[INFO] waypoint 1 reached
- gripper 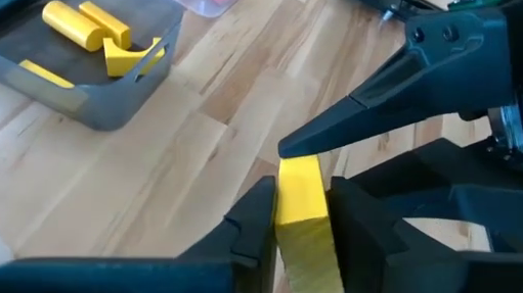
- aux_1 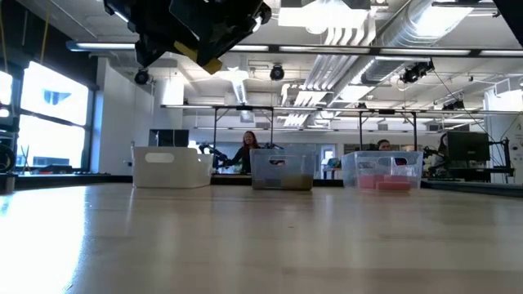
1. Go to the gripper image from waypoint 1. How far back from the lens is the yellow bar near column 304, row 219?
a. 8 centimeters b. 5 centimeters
a. 8 centimeters
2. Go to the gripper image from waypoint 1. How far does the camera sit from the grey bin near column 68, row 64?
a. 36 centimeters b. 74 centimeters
a. 36 centimeters
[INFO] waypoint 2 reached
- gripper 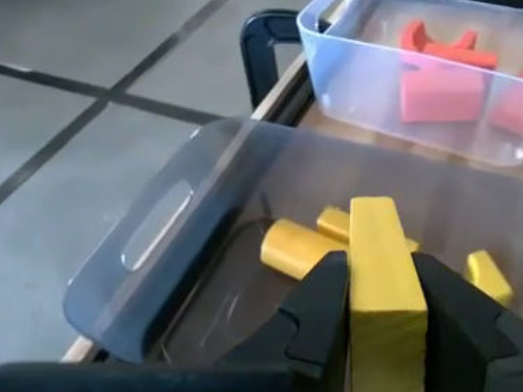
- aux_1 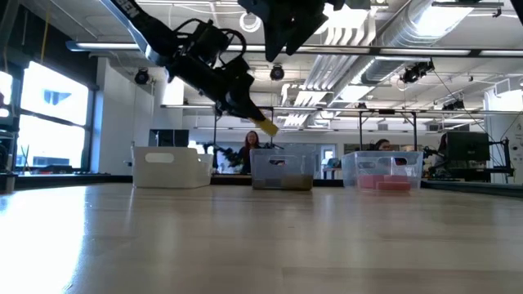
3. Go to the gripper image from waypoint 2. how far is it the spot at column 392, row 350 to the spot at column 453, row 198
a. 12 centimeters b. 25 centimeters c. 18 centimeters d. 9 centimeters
c. 18 centimeters
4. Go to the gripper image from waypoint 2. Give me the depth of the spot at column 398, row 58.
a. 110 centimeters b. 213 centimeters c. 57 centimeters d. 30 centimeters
d. 30 centimeters
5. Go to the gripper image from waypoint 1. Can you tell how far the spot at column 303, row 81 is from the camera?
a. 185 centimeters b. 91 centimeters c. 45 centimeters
c. 45 centimeters
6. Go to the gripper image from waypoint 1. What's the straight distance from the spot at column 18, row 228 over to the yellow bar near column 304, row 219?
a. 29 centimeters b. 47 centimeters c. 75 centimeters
a. 29 centimeters
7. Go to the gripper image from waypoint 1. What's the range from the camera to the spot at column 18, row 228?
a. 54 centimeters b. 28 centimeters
b. 28 centimeters
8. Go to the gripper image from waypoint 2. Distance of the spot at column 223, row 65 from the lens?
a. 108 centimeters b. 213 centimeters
b. 213 centimeters
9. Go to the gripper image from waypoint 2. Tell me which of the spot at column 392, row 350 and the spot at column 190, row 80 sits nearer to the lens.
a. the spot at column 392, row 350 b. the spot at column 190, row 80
a. the spot at column 392, row 350
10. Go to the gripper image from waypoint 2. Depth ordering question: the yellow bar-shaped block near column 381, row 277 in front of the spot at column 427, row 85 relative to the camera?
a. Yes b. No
a. Yes
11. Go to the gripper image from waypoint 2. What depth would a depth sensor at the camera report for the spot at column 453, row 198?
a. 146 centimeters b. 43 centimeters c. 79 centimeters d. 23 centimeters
d. 23 centimeters
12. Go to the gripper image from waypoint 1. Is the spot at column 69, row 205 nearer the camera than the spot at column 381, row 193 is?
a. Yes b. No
b. No
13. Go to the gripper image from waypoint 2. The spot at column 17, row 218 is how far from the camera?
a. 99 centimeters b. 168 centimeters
b. 168 centimeters
